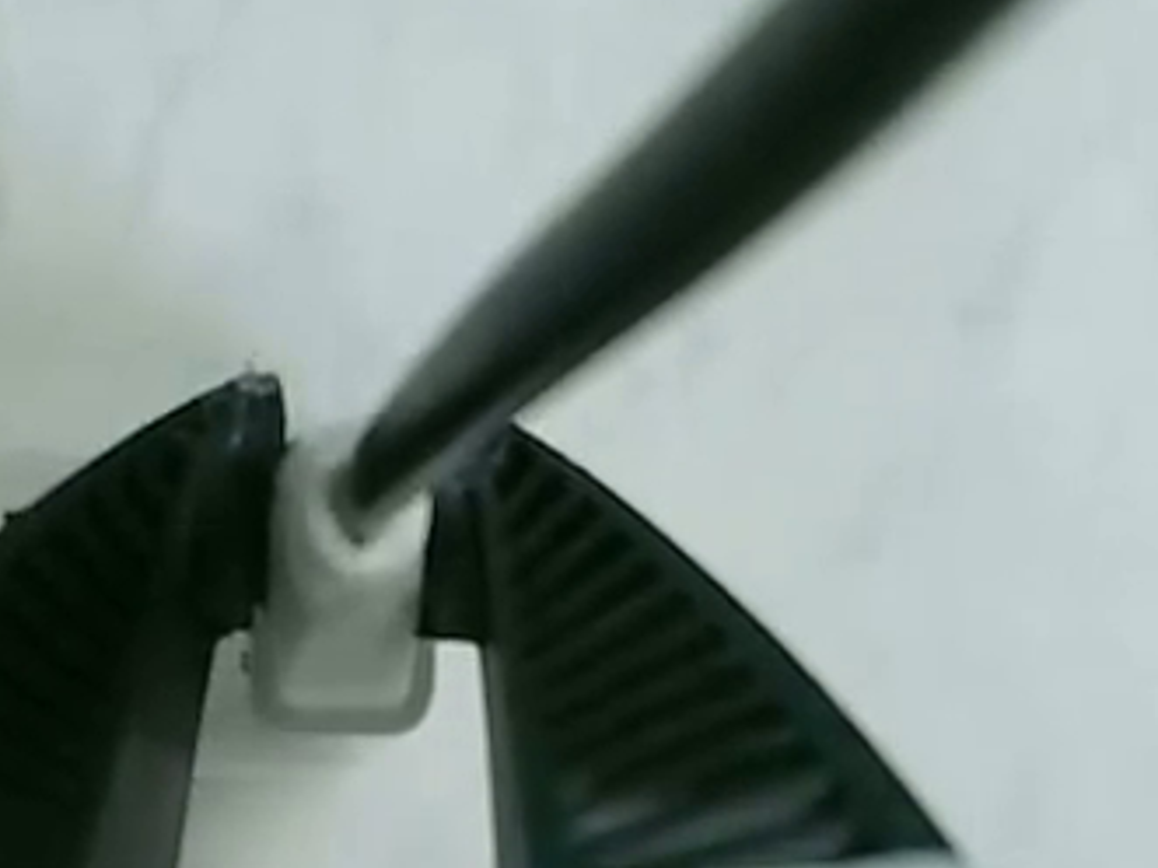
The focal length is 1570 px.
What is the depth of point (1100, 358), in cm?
17.3
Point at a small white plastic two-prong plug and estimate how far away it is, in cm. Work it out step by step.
Pixel: (337, 628)
Endpoints: (271, 582), (421, 582)
Apparent size = 421 - 271 = 150 px
Real size ≈ 1.2 cm
Depth = focal length × real size / apparent size = 1570 × 1.2 / 150 = 12.6 cm
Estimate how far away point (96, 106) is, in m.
0.176
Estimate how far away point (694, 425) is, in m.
0.167
